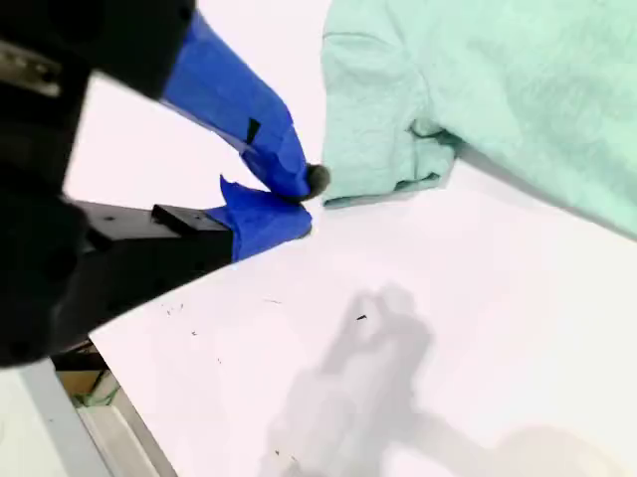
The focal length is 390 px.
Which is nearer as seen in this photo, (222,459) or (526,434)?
(526,434)

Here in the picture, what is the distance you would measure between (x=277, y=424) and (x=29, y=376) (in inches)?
11.43

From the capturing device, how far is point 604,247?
124 mm

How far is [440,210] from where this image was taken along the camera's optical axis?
157mm

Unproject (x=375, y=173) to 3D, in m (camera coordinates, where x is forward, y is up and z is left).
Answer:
(0.172, 0.031, -0.024)

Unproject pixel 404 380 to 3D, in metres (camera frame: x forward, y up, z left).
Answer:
(0.153, -0.053, -0.032)

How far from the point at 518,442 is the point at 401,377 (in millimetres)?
44

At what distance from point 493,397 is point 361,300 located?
0.206 feet

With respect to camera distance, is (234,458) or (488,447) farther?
(234,458)

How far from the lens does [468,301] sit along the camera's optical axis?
14.5cm

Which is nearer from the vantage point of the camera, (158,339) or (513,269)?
(513,269)

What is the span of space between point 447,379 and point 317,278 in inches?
2.92

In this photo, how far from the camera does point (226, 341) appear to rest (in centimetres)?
21.8

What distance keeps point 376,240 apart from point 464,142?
0.177 ft

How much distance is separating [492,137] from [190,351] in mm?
198

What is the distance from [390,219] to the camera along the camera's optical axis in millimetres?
171

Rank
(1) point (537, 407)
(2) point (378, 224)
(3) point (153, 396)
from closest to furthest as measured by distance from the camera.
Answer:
(1) point (537, 407) < (2) point (378, 224) < (3) point (153, 396)

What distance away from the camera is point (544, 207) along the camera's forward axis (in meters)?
0.135

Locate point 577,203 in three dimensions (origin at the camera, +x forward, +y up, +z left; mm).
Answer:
(127, 13, -84)

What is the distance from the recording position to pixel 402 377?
15.3 cm

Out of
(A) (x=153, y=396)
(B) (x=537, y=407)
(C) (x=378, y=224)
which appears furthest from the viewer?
(A) (x=153, y=396)

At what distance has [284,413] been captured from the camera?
18.4cm

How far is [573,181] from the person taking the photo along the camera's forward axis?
129 mm
